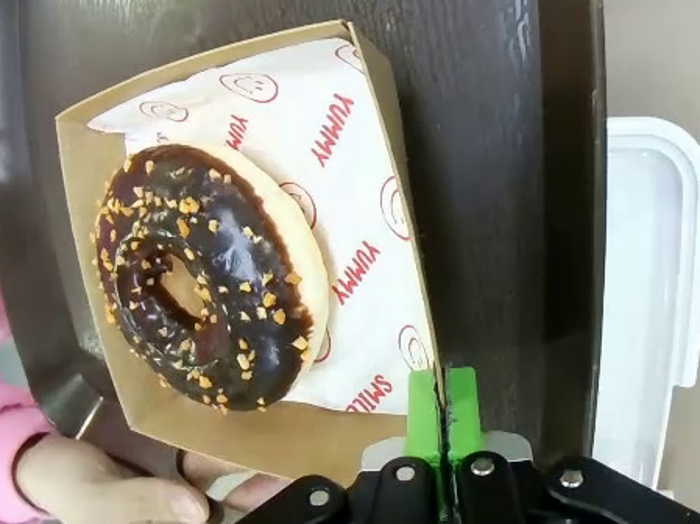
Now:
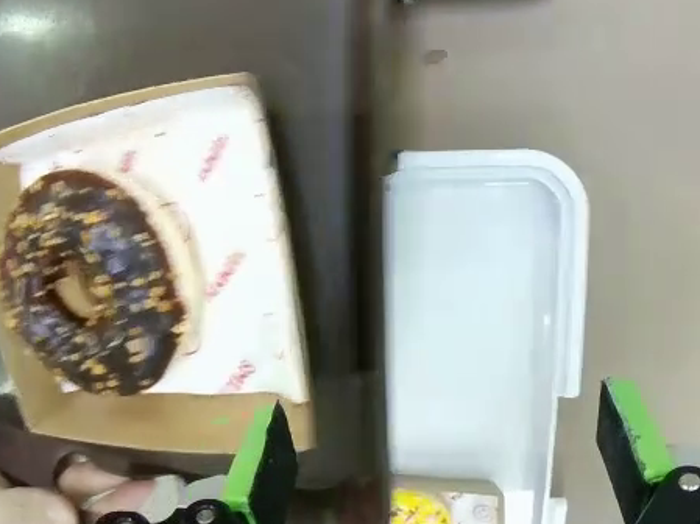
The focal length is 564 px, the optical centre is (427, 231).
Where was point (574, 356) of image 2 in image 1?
[693, 342]
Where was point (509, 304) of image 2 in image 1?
[625, 285]
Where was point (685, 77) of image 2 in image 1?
out of view
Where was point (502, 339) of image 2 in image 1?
[618, 322]
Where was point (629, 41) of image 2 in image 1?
out of view
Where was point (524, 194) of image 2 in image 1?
[643, 165]
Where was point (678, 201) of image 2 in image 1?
out of view
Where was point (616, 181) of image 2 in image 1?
out of view
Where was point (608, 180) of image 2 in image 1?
out of view
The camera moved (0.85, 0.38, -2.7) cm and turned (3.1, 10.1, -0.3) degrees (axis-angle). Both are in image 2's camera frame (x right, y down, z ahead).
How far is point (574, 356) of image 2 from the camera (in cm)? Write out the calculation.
In image 1: (693, 342)
Lens distortion: too large to triangulate
Depth ≈ 38.9 cm
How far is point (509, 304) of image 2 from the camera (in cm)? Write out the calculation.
In image 1: (625, 285)
Lens distortion: too large to triangulate
Depth ≈ 40.9 cm
